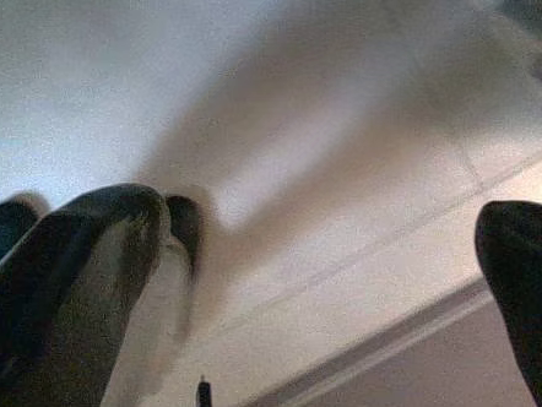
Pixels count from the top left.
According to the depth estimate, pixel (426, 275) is 0.660 metres from the camera.
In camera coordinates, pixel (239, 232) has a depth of 0.651 metres.
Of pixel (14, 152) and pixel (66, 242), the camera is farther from pixel (14, 152).
